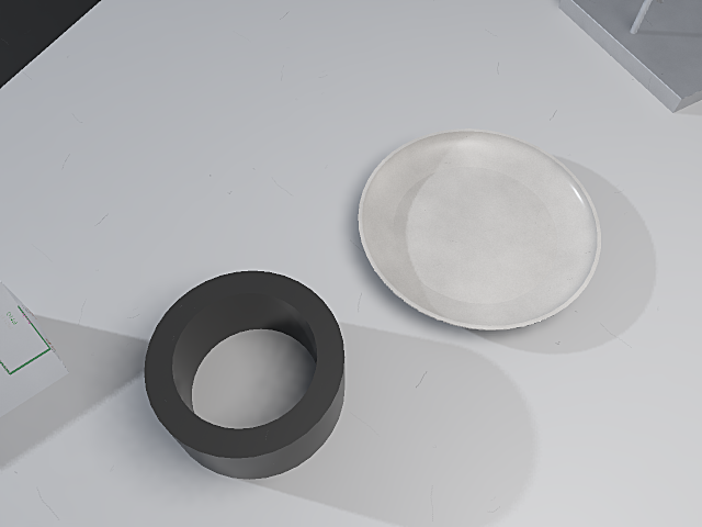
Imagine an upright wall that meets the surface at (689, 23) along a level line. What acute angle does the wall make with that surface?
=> 90°
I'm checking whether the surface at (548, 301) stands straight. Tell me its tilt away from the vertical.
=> 62°
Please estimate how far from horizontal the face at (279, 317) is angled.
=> 90°
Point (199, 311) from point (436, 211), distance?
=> 7.0 in
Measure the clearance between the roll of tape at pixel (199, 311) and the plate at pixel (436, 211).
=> 1.8 in
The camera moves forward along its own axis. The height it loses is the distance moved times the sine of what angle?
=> 59°
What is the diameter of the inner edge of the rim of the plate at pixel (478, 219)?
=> 6.1 in
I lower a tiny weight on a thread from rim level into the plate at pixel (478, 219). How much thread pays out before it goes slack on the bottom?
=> 0.5 in
